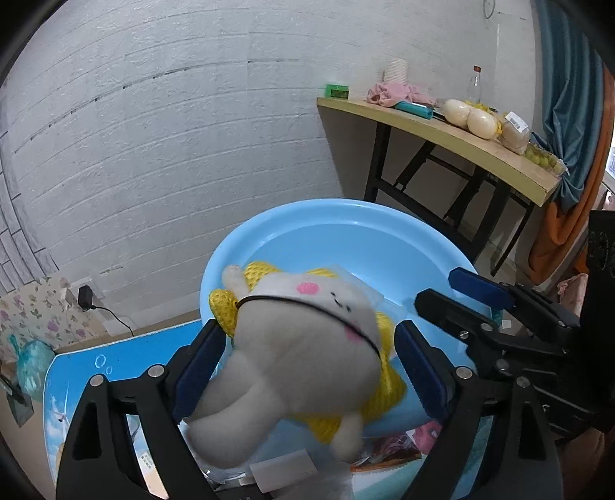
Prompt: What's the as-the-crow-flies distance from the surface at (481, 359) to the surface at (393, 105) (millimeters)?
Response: around 588 mm

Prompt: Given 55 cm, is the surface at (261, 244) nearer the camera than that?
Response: yes

